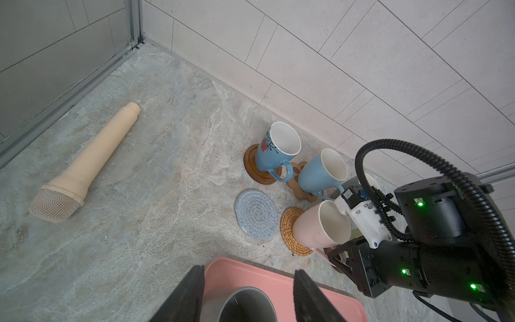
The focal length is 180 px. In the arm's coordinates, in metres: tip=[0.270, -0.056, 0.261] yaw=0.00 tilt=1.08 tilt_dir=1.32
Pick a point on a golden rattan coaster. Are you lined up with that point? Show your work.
Golden rattan coaster: at (290, 231)
Spot straight below the gripper: (178, 287)
Offset right in the image ≈ 0.230 m
Offset up in the image ≈ 0.104 m
Image right, in the arm's axes = (cos(yaw), sin(yaw)) = (cos(0.00), sin(0.00)) = (1.000, 0.000)
Image up, in the arm's axes = (-sin(yaw), cos(yaw)) = (0.000, 1.000)
Move = offset right × image right + offset up × image up = 0.230 × (1.000, 0.000) + 0.104 × (0.000, 1.000) = (0.230, 0.104) m
Target = tip + move = (0.270, -0.056) + (0.230, 0.104) = (0.500, 0.048) m
Distance to move = √(0.230² + 0.104²) = 0.252 m
Lined up (within 0.02 m)? 0.252 ≥ 0.02, so no
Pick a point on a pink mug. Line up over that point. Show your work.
Pink mug: at (315, 231)
Spot straight below the gripper: (178, 287)
Offset right in the image ≈ 0.224 m
Offset up in the image ≈ 0.084 m
Image right, in the arm's axes = (cos(yaw), sin(yaw)) = (cos(0.00), sin(0.00)) = (1.000, 0.000)
Image up, in the arm's axes = (-sin(yaw), cos(yaw)) = (0.000, 1.000)
Move = offset right × image right + offset up × image up = 0.224 × (1.000, 0.000) + 0.084 × (0.000, 1.000) = (0.224, 0.084) m
Target = tip + move = (0.270, -0.056) + (0.224, 0.084) = (0.494, 0.028) m
Distance to move = √(0.224² + 0.084²) = 0.239 m
Lined up before the move (within 0.02 m)? 0.239 ≥ 0.02, so no
